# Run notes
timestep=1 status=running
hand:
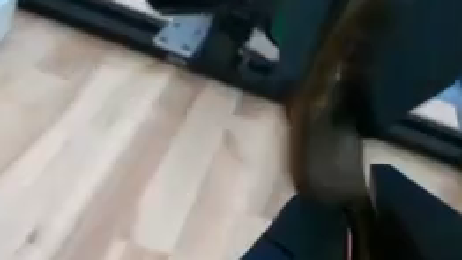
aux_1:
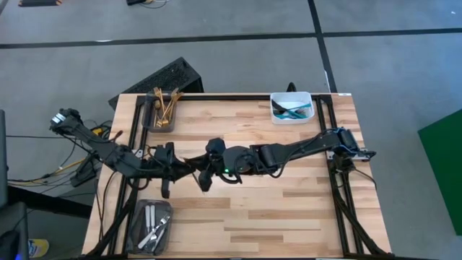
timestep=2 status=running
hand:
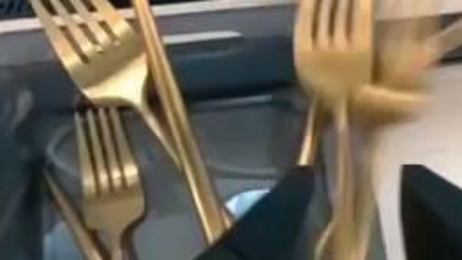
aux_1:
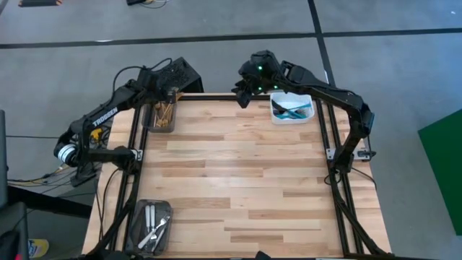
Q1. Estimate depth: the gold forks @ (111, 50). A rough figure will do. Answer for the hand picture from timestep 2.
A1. 188 mm

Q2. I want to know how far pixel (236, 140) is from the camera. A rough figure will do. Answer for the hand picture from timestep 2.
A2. 258 mm

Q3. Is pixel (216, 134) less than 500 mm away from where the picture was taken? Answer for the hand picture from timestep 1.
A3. No

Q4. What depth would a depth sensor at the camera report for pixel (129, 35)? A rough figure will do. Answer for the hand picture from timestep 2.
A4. 185 mm

